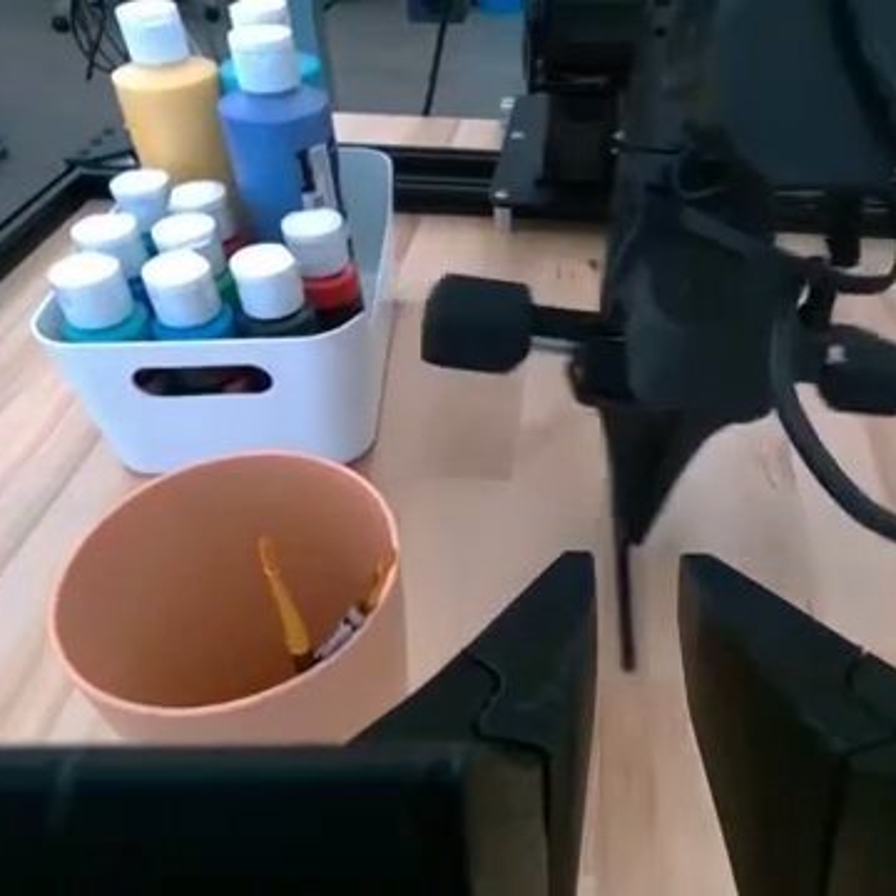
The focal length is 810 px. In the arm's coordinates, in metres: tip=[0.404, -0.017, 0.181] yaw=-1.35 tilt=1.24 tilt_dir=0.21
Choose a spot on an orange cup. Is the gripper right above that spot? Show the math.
Orange cup: pixel (165, 613)
Going straight down, the gripper lands: below the image
Offset right in the image ≈ -0.110 m
Offset up in the image ≈ 0.059 m
Image right, in the arm's axes = (cos(yaw), sin(yaw)) = (cos(-1.35), sin(-1.35)) = (0.219, -0.976)
Image up, in the arm's axes = (-sin(yaw), cos(yaw)) = (0.976, 0.219)
Move = offset right × image right + offset up × image up = -0.110 × (0.219, -0.976) + 0.059 × (0.976, 0.219) = (0.033, 0.120) m
Target = tip + move = (0.404, -0.017) + (0.033, 0.120) = (0.437, 0.103) m
Distance to move = √(0.033² + 0.120²) = 0.124 m
Lined up (within 0.02 m)? 0.124 ≥ 0.02, so no
